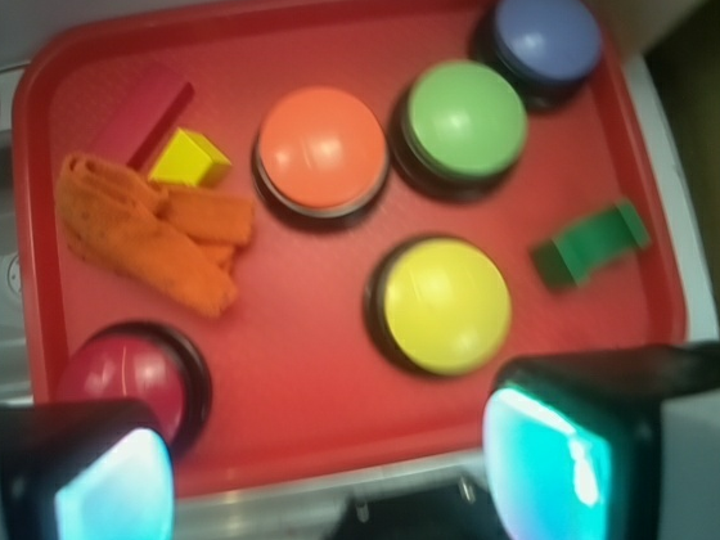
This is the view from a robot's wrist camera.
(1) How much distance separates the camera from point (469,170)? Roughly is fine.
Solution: 25 centimeters.
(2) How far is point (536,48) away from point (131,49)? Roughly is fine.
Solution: Around 26 centimeters.
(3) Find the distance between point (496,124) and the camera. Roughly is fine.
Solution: Roughly 26 centimeters.
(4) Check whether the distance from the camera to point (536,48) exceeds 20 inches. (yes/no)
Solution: No.
